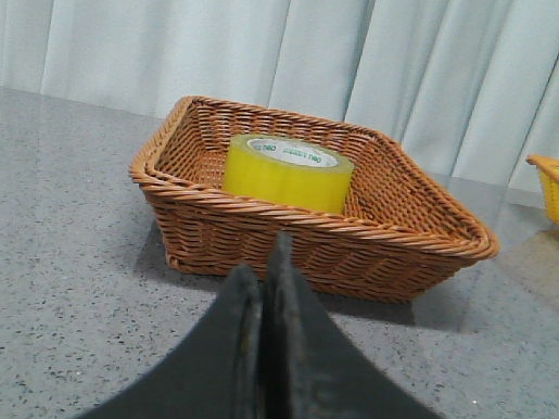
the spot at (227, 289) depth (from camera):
10.3 cm.
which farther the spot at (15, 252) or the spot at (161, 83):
The spot at (161, 83).
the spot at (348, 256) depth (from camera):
33.6 cm.
